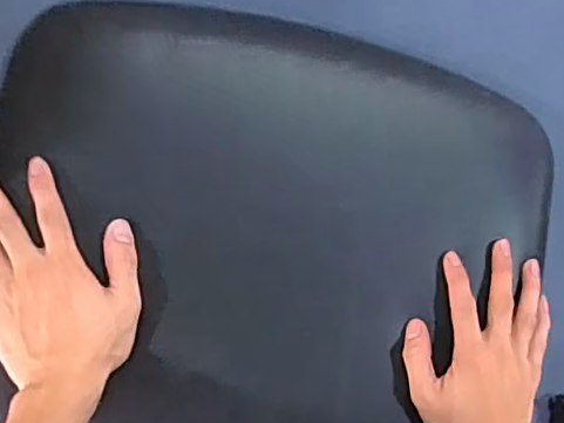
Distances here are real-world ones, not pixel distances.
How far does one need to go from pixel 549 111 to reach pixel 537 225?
116 millimetres

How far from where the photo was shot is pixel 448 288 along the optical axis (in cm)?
50.2

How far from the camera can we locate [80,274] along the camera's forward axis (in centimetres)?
50.7

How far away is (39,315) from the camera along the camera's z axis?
49.5cm

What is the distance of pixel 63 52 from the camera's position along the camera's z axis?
22.10 inches

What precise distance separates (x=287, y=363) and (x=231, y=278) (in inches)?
3.24

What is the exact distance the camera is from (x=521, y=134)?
0.547 meters

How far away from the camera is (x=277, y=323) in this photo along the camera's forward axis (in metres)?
0.532

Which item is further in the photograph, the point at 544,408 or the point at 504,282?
the point at 544,408

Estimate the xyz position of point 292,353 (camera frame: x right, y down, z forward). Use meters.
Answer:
(0.008, 0.114, 0.526)

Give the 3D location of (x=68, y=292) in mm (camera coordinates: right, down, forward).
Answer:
(-148, 60, 499)

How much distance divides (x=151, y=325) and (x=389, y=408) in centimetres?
19.6

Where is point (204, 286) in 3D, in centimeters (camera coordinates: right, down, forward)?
(-6.0, 6.1, 53.9)

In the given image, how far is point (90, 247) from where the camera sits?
526 mm

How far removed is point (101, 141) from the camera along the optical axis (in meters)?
0.555

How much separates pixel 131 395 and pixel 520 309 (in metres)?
0.310

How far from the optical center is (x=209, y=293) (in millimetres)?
539

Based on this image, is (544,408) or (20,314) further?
(544,408)

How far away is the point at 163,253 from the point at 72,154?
0.098 m

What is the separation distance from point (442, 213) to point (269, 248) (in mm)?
145
